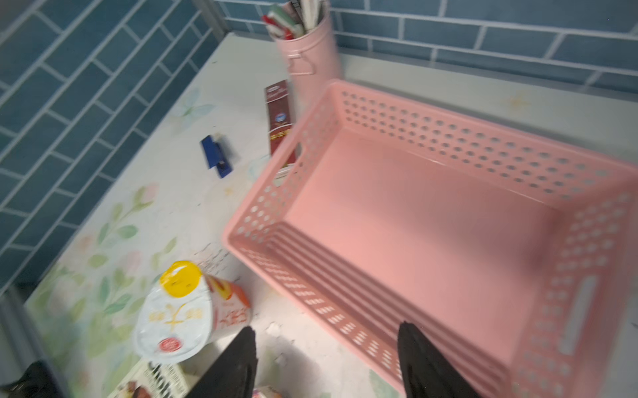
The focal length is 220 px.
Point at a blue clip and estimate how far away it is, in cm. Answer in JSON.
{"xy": [213, 152], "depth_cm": 40.9}
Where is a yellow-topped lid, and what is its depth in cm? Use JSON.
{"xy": [180, 278], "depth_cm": 24.7}
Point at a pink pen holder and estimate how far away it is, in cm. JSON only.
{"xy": [309, 53], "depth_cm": 33.5}
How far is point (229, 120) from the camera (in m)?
0.472
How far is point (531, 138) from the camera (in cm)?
22.2
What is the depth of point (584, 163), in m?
0.207
